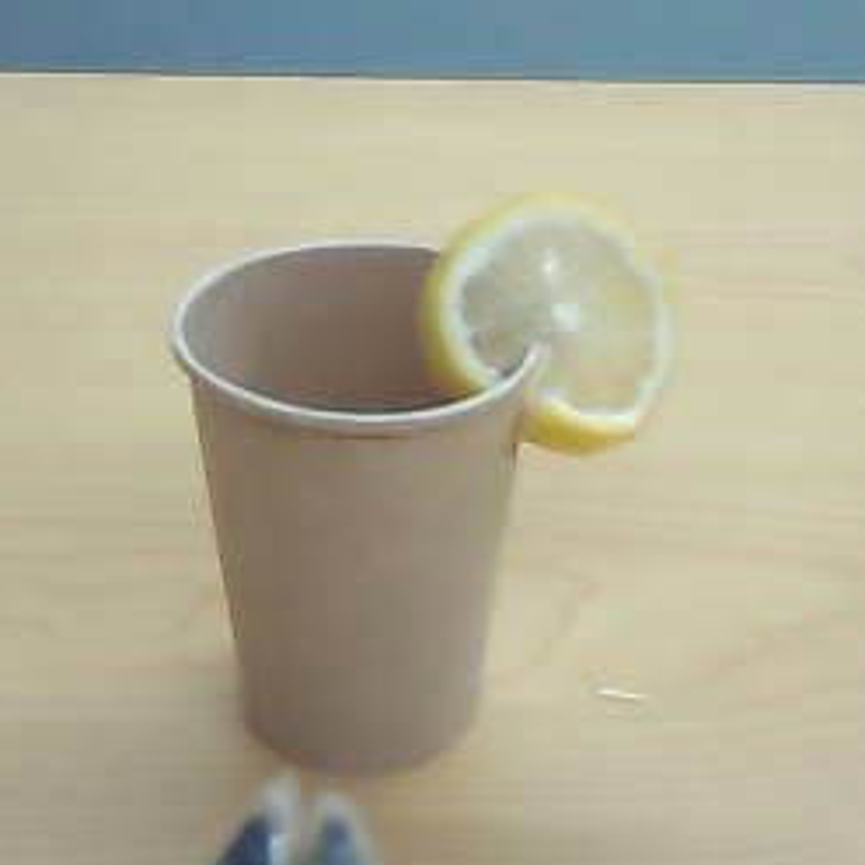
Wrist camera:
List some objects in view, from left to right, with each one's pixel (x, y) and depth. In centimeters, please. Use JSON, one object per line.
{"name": "beige paper cup", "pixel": [357, 507], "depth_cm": 29.4}
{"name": "lemon slice", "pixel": [563, 277], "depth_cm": 31.3}

